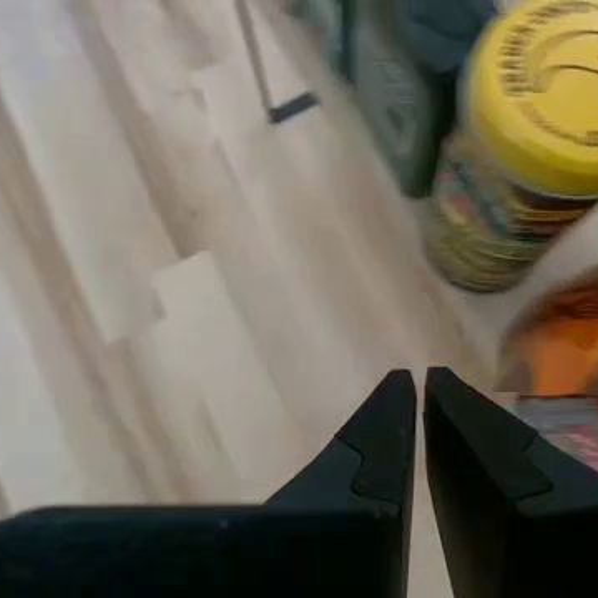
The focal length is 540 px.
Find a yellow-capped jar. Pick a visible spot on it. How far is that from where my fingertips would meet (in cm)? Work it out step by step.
Where the fingertips would meet: pixel (421, 393), depth: about 10.9 cm
Yellow-capped jar: pixel (570, 85), depth: about 11.9 cm
Ahead = object depth - fingertip depth = 11.9 - 10.9 = 1.0 cm
Right of the fingertips: about 3.4 cm
Down from the fingertips: about -6.6 cm
Straight-line distance = sqrt(ahead^2 + right^2 + down^2) = sqrt(1.0^2 + 3.4^2 + (-6.6)^2) = 7.5 cm
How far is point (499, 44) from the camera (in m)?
0.125
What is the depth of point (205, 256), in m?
0.373
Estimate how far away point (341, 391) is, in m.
0.354
